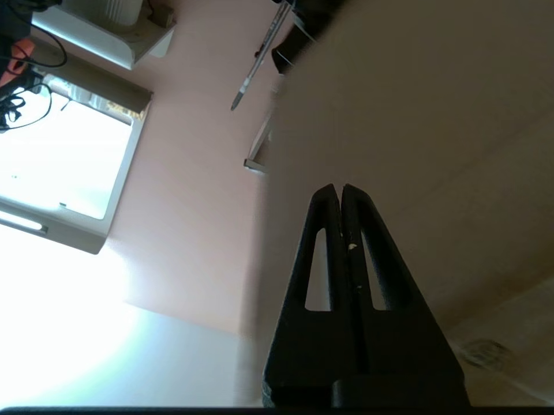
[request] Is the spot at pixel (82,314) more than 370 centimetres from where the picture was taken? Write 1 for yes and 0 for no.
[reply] 0
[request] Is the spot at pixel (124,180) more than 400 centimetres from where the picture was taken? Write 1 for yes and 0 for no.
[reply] 0
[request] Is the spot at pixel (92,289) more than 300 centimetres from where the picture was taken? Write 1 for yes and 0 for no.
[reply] 0
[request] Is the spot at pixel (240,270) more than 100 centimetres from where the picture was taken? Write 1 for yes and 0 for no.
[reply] 1
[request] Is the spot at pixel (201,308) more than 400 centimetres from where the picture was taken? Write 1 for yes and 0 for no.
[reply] 0
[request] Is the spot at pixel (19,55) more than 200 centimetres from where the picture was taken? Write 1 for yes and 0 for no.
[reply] 0
